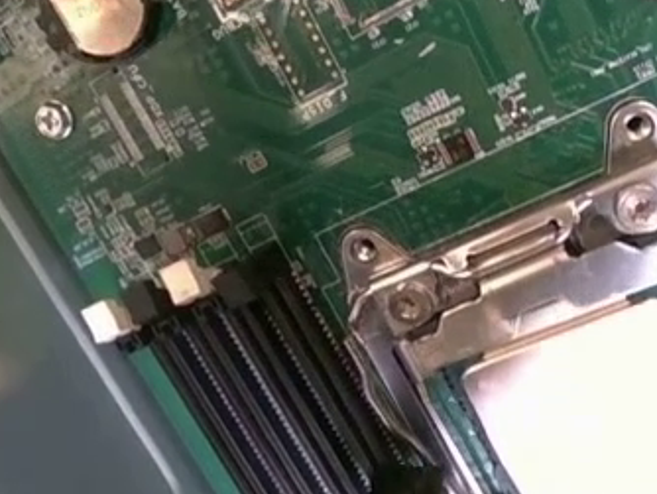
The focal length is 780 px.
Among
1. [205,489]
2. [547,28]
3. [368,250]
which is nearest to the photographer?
[547,28]

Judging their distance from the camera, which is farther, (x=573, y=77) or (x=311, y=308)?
(x=311, y=308)

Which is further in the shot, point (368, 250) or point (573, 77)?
point (368, 250)

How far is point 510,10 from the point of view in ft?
0.44

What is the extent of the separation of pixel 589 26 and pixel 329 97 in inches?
1.91

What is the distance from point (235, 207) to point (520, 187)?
5.8 centimetres

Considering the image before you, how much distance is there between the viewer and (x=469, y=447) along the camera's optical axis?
0.16 metres

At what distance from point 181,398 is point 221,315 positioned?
2.4cm

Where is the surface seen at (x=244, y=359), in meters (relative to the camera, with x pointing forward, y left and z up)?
(0.170, 0.018, -0.025)

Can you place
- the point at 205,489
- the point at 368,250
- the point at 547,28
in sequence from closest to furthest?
the point at 547,28
the point at 368,250
the point at 205,489

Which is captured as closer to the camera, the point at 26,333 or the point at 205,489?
the point at 26,333

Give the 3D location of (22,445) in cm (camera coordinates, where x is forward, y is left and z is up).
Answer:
(14.7, 5.8, -3.8)

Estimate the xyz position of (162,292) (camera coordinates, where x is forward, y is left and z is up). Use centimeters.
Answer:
(15.3, 3.2, -0.9)

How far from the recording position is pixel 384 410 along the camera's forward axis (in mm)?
165

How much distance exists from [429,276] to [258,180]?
4.0 centimetres

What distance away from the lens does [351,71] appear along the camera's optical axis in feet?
0.48

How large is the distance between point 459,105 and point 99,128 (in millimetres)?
74

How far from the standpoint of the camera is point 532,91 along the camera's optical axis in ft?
0.46

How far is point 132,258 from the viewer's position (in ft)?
0.56

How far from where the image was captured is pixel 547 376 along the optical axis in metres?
0.15

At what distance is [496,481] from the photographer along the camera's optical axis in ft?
0.53

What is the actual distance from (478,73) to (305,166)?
38mm

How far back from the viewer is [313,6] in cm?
14.3
